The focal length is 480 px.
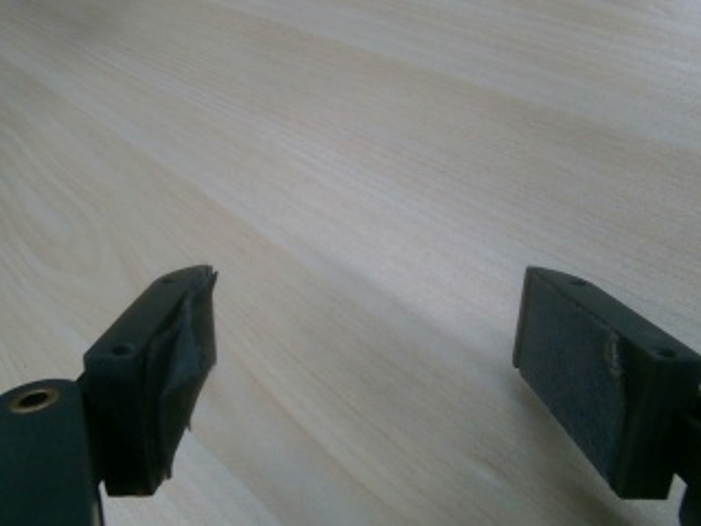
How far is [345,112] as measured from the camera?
0.565 ft

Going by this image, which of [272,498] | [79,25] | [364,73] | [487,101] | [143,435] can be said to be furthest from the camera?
[79,25]

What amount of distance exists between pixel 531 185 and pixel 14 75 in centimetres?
28.7

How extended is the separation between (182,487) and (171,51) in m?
0.192

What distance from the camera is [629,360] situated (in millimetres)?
71

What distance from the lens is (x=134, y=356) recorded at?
64mm

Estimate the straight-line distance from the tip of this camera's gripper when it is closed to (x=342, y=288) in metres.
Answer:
0.031

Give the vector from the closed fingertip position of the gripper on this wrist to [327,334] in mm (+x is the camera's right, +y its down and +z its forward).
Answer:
(-9, 14, 26)

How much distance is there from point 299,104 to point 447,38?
59 millimetres

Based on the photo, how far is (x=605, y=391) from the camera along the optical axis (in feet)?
0.246

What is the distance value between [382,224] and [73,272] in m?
0.123

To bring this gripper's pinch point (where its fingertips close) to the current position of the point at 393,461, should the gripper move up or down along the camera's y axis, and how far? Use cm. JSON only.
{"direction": "down", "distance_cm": 4.3}

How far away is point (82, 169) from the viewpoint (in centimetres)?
20.5

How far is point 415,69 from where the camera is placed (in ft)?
0.562

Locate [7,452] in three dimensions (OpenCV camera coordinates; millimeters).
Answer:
(-40, 22, 53)

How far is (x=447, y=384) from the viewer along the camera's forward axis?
12.3 centimetres

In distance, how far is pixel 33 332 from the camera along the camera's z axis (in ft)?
0.568

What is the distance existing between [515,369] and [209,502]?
0.089 m

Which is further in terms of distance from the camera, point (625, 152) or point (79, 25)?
point (79, 25)

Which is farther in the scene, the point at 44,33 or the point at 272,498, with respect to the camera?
the point at 44,33

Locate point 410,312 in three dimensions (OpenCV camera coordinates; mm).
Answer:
(17, 14, 134)

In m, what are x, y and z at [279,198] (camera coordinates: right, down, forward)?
(-0.025, -0.023, 0.165)

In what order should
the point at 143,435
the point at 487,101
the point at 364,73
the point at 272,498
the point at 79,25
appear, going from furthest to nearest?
the point at 79,25
the point at 364,73
the point at 487,101
the point at 272,498
the point at 143,435

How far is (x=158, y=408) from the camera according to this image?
2.77 inches

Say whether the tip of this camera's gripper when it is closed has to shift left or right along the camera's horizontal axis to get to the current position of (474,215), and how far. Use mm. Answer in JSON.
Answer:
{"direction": "right", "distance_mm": 34}

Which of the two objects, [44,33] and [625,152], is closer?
[625,152]
